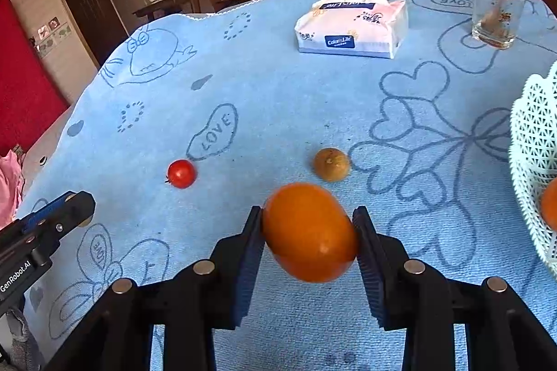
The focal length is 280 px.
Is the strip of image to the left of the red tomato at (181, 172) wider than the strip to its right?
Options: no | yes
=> no
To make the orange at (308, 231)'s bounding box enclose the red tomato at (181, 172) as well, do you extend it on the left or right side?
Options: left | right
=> left
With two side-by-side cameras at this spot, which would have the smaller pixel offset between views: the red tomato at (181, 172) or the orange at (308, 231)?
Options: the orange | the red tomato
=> the red tomato
